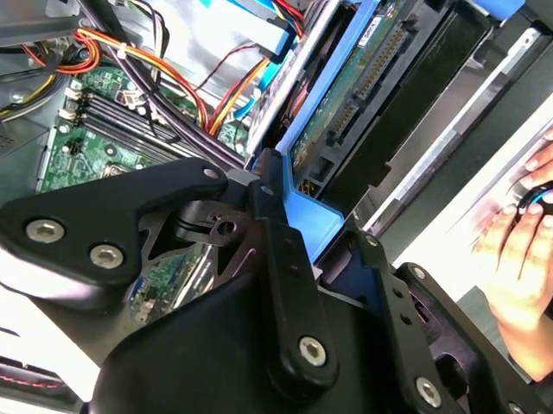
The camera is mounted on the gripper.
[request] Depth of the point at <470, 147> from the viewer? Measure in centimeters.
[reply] 16.5 centimeters
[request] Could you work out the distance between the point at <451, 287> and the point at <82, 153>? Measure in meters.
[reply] 0.466 meters
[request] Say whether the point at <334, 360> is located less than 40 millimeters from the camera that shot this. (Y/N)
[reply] N
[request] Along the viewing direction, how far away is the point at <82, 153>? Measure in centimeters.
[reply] 32.6 centimeters
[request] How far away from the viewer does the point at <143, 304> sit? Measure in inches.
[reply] 15.8 inches
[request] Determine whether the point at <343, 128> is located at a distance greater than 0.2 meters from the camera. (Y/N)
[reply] N
